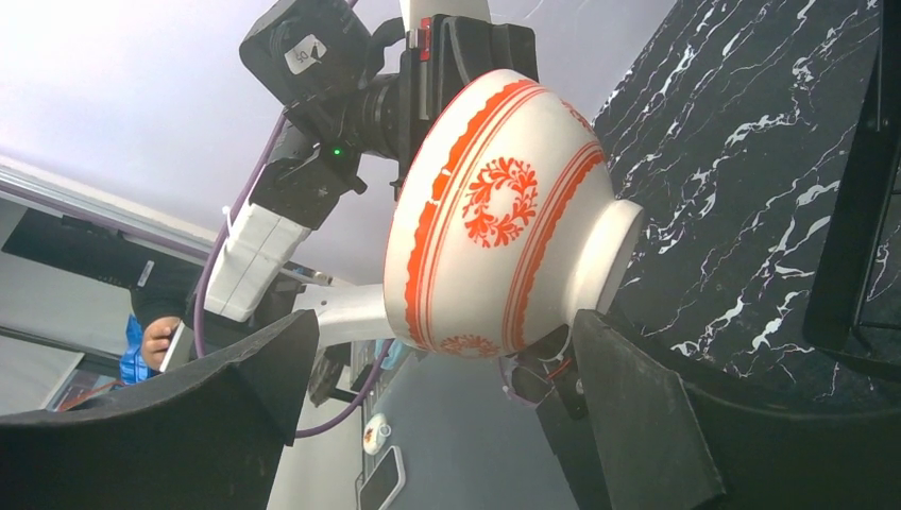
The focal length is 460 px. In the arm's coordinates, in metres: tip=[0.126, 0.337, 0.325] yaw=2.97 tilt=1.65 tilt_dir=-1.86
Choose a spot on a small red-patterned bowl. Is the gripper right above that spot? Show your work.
Small red-patterned bowl: pixel (514, 234)
Where the gripper would land: (427, 314)
Offset right in the picture: about 0.039 m
Offset up in the picture: about 0.006 m
Picture right, in the arm's axes = (cos(yaw), sin(yaw)) = (cos(2.97), sin(2.97)) = (-0.985, 0.171)
Picture up, in the arm's axes = (-sin(yaw), cos(yaw)) = (-0.171, -0.985)
Move = offset right * picture right + offset up * picture up = 0.039 * (-0.985, 0.171) + 0.006 * (-0.171, -0.985) = (-0.039, 0.001) m
Target = tip + move = (0.126, 0.337) + (-0.039, 0.001) = (0.087, 0.338) m
Length of the move = sqrt((-0.039)^2 + 0.001^2) = 0.039 m
Lined up (within 0.02 m)? 0.039 >= 0.02, so no
